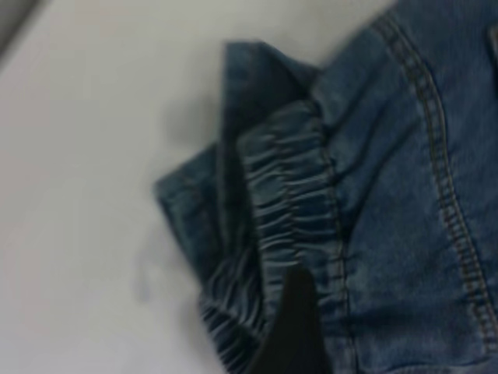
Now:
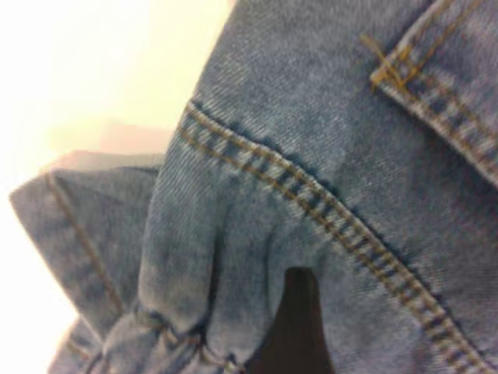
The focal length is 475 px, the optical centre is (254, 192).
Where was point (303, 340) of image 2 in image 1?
on the gripper
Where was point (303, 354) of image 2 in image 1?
on the gripper
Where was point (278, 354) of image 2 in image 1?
on the gripper
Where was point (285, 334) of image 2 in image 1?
on the gripper
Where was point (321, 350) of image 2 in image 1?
on the gripper
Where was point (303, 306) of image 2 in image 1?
on the gripper
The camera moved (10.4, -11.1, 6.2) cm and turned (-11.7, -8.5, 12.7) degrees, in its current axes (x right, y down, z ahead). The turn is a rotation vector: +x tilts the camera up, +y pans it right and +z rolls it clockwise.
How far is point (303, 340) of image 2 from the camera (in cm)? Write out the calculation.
Same point in image 1: it moves with the camera, so can't triangulate
Depth ≈ 9.1 cm
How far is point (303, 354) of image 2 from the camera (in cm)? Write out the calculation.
Same point in image 1: it moves with the camera, so can't triangulate
Depth ≈ 8.6 cm
